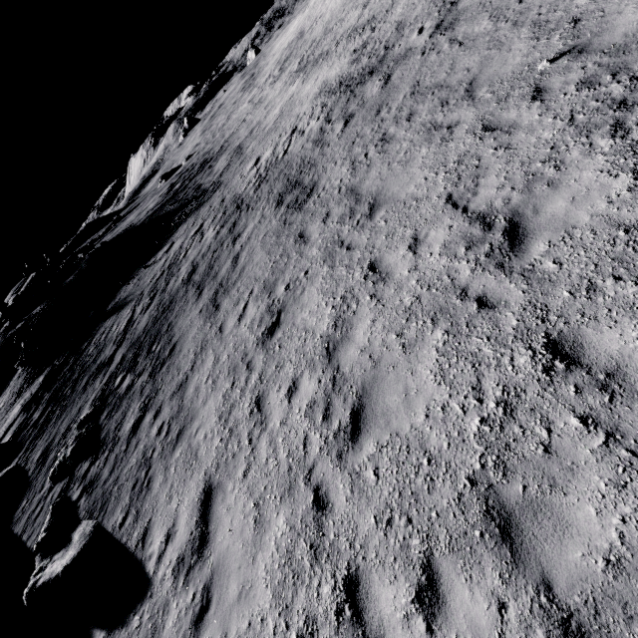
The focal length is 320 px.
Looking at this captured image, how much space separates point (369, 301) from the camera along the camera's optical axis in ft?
22.5

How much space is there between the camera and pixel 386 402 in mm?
5301

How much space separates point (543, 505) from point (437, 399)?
1.70 meters

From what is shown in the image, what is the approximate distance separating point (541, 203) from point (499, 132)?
270 cm

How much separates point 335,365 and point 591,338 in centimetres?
403

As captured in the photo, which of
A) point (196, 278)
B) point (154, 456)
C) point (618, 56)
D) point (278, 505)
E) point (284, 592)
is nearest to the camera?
point (284, 592)

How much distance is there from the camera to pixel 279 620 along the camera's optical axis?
4.55m

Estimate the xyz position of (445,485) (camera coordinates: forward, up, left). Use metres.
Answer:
(4.11, -2.15, -1.62)

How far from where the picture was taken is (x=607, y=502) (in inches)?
124

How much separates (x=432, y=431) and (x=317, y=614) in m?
2.89

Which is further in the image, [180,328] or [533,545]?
[180,328]

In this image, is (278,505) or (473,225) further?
(473,225)

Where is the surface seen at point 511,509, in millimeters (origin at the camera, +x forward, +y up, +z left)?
(3572, -2138, -2160)

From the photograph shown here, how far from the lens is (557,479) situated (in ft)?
11.4

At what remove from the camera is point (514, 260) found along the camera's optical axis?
516 centimetres

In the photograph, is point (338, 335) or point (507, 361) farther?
point (338, 335)

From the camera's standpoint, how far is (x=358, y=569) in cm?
424

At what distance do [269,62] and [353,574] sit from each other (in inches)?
3170

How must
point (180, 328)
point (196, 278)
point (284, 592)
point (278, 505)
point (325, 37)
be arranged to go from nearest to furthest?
point (284, 592) < point (278, 505) < point (180, 328) < point (196, 278) < point (325, 37)

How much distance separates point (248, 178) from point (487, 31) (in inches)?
521

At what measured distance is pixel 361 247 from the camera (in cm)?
809

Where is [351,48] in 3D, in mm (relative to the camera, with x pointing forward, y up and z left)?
(19859, 16849, -2017)

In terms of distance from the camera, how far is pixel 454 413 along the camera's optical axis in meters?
4.52
